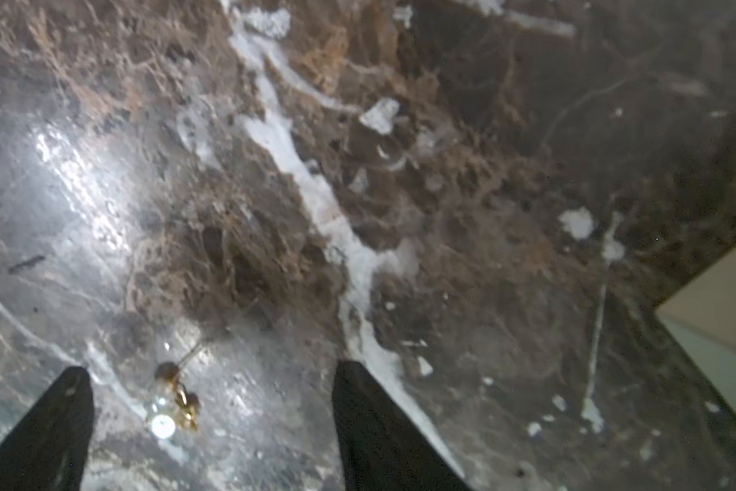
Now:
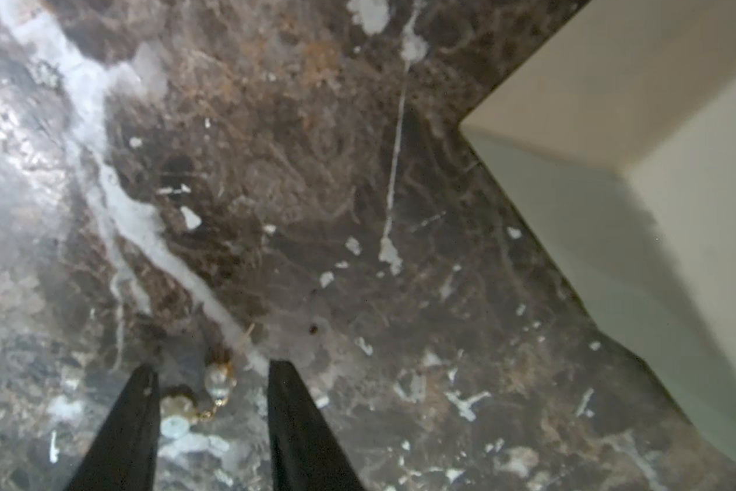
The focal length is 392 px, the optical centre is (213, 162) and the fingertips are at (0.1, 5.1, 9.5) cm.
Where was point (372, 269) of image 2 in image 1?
[575, 424]
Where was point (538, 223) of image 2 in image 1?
out of view
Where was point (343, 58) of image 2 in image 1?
[555, 255]
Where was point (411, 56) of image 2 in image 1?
[611, 256]
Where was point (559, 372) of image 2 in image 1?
out of view
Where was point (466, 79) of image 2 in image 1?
[659, 275]
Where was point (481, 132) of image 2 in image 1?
[676, 320]
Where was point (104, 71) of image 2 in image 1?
[375, 255]
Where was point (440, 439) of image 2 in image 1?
out of view
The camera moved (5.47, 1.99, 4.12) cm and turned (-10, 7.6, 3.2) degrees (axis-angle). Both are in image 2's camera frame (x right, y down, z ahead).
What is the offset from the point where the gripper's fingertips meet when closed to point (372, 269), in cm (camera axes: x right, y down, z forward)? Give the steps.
Same point in image 1: (575, 424)
Lens distortion: small
Without the rotation = (575, 424) rotated by (10, -7.6, -3.2) degrees = (474, 300)
Disparity in x = 474 - 372 = 102 px
Pixels from centre = 474 - 213 = 261 px
Depth = (focal length × move right - pixels from centre × move ahead) / disparity = (392 × 5.47 - 261 × 4.12) / 102 = (2144.24 - 1075.32) / 102 = 1068.92 / 102 = 10.5 cm
Right of the camera ≈ 4.2 cm
Down from the camera ≈ 2.6 cm
Offset = (right, down, depth) - fingertips = (4.2, 2.6, 10.5) - (0.1, 5.1, 9.5) = (4.1, -2.5, 1.0) cm
If I closed now, would that point be between the fingertips? no
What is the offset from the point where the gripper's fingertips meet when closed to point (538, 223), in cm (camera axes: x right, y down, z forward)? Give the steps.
Same point in image 1: out of view, so can't triangulate
Depth ≈ 9.5 cm
Right of the camera = (x - centre x) × depth / focal length = (538 - 213) × 9.5 / 392 = 7.9 cm
Down from the camera = (y - centre y) × depth / focal length = (223 - 162) × 9.5 / 392 = 1.5 cm
Offset = (right, down, depth) - fingertips = (7.9, 1.5, 9.5) - (0.1, 5.1, 9.5) = (7.8, -3.6, 0.0) cm
If I closed now, would that point be between the fingertips? no
